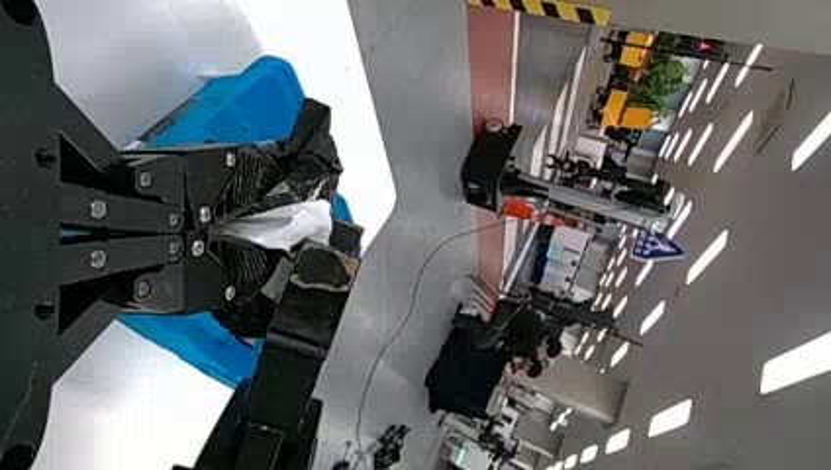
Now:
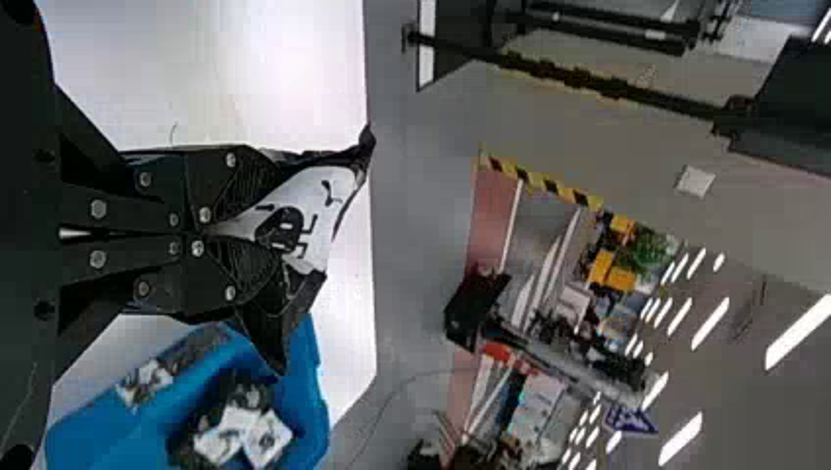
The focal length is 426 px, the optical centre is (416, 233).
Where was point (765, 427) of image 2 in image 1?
[791, 228]
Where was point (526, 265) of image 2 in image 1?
[535, 117]
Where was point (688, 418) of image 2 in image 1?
[714, 237]
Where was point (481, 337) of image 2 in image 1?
[501, 194]
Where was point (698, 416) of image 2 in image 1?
[724, 233]
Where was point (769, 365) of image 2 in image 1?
[796, 167]
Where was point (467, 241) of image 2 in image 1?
[470, 96]
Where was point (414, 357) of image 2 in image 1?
[439, 225]
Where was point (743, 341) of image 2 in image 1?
[769, 151]
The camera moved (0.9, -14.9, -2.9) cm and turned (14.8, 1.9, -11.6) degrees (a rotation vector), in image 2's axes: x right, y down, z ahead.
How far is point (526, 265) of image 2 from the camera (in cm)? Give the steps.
Match in image 1: (535, 117)
Lens distortion: small
Without the rotation = (535, 117) rotated by (-14.8, -1.9, 11.6) degrees = (526, 253)
Parallax in y = 253 - 265 = -12 px
Pixels from centre = 253 - 233 = 20 px
Depth = (focal length * move down - pixels from centre * move ahead) / parallax = (426 * (-14.9) - 20 * (-2.9)) / (-12) = (-6347.4 - (-58)) / (-12) = -6289.4 / (-12) = 524.1 cm
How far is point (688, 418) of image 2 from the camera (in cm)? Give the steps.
Match in image 1: (714, 237)
Lens distortion: small
Without the rotation = (714, 237) rotated by (-14.8, -1.9, 11.6) degrees = (691, 409)
Parallax in y = 409 - 418 = -9 px, too small to triangulate
Depth ≈ 536.7 cm
